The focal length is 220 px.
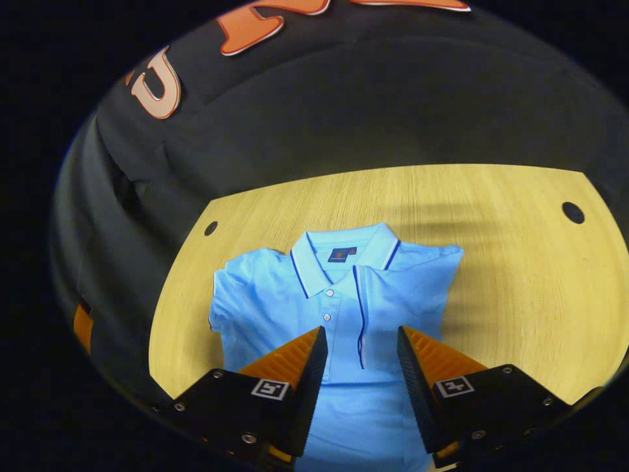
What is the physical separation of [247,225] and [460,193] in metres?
0.426

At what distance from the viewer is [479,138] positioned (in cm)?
23.0

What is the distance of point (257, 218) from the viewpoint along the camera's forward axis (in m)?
0.451

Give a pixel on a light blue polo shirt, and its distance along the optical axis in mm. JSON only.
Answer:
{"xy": [335, 295], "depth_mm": 254}

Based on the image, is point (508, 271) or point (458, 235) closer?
point (508, 271)

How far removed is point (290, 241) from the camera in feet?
1.189

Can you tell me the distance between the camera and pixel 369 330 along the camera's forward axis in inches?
8.12

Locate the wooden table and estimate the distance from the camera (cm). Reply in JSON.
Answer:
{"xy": [512, 275], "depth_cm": 16.1}

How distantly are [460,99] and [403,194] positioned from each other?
0.207 m

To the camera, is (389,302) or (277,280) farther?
(277,280)

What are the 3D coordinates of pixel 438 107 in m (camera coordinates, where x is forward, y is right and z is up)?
(0.211, 0.165, 0.218)

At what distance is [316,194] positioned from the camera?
41.4 centimetres

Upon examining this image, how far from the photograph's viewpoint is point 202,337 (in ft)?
1.051

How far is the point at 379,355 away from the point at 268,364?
14.9 centimetres

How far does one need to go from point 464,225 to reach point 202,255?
550 millimetres

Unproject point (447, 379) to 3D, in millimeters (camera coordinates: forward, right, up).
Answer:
(57, 53, -72)

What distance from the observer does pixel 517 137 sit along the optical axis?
7.24 inches

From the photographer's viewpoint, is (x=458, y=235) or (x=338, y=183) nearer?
(x=458, y=235)

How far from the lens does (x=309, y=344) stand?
0.381 ft
